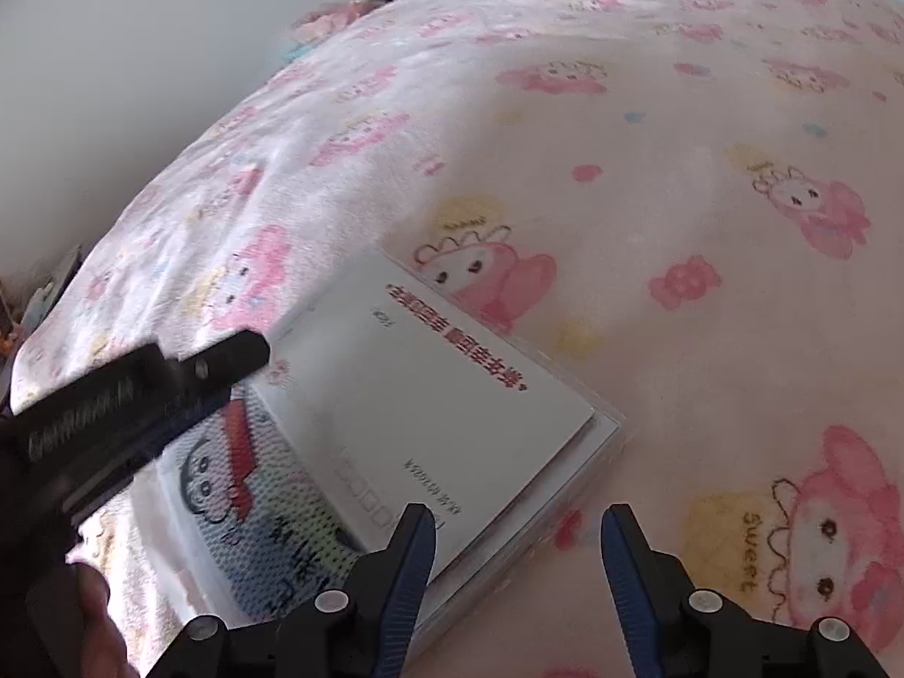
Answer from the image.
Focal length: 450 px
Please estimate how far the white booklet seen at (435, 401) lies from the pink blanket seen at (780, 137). 278 millimeters
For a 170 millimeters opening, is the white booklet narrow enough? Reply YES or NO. YES
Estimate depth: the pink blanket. 228 millimeters
